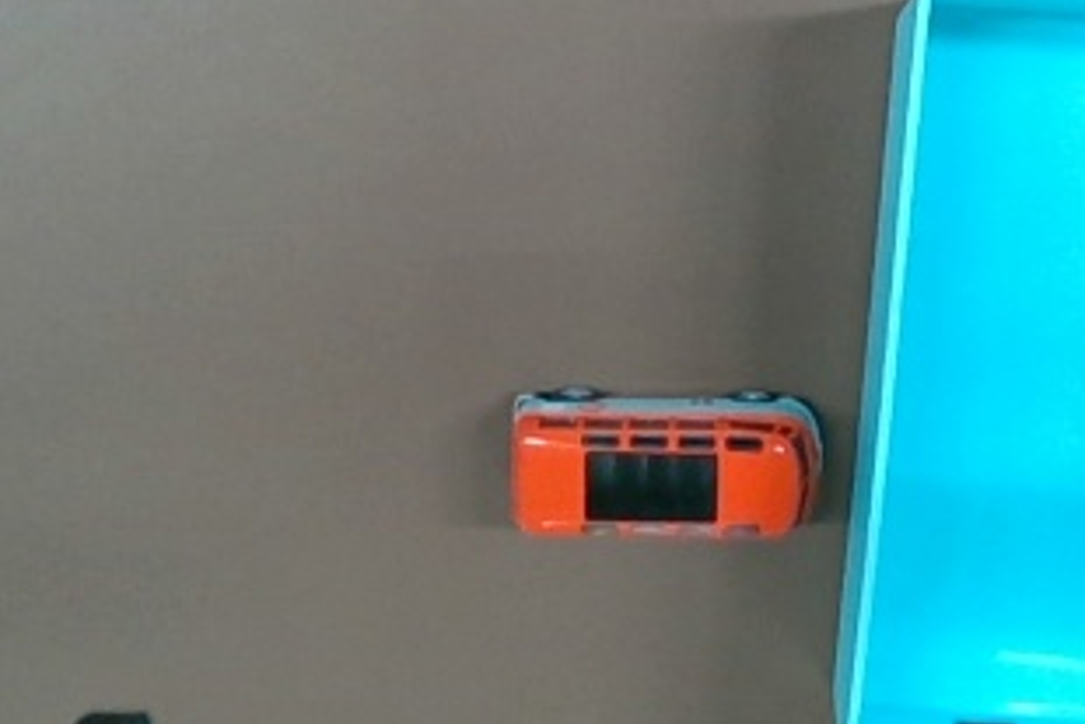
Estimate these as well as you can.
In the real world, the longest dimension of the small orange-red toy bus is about five inches.
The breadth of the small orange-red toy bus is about two inches.
